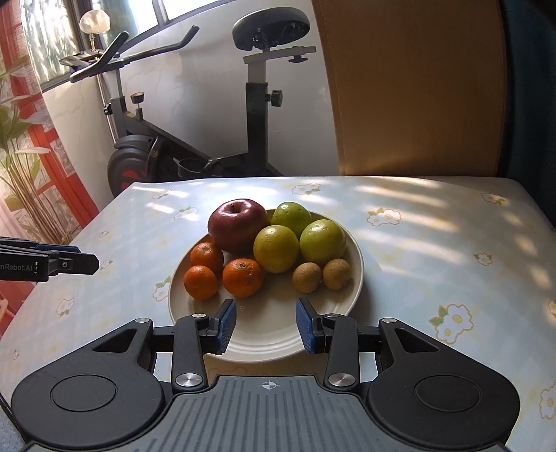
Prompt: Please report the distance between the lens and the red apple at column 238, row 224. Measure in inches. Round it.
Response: 11 in

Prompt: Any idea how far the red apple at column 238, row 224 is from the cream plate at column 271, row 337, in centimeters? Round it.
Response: 12 cm

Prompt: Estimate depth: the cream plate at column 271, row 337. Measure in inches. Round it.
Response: 9 in

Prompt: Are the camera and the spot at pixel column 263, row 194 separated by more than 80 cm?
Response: no

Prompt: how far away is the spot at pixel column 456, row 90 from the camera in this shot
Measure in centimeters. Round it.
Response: 27 cm

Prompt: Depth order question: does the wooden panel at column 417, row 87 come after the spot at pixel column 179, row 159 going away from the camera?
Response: no

